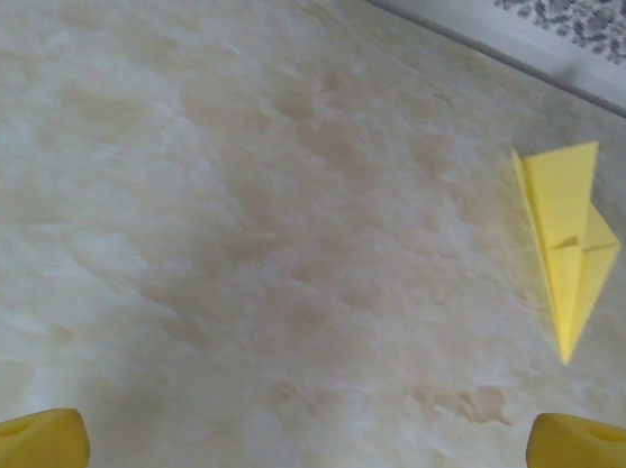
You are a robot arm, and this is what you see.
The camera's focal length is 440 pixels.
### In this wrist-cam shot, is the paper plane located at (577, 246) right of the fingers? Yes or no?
yes

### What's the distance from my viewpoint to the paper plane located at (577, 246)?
The depth is 36.7 centimetres.

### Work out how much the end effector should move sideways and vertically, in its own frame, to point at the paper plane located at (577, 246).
Shift 22.6 centimetres right and 6.9 centimetres down.

